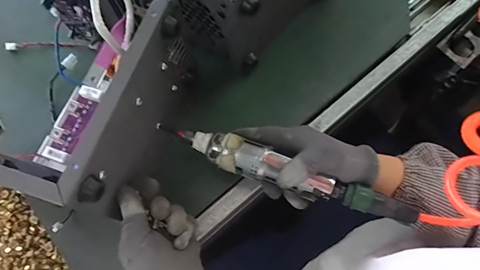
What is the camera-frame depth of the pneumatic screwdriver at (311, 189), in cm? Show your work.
Edges: (157, 125), (415, 222)
Physical span across the line of sight ≈ 30.4 cm
Span in the image = √((415 − 157)² + (222 − 125)²) = 276 px
Focal length ≈ 340 px
Depth = focal length × physical span ÷ span in the image = 340 × 30.4 ÷ 276 = 37.4 cm
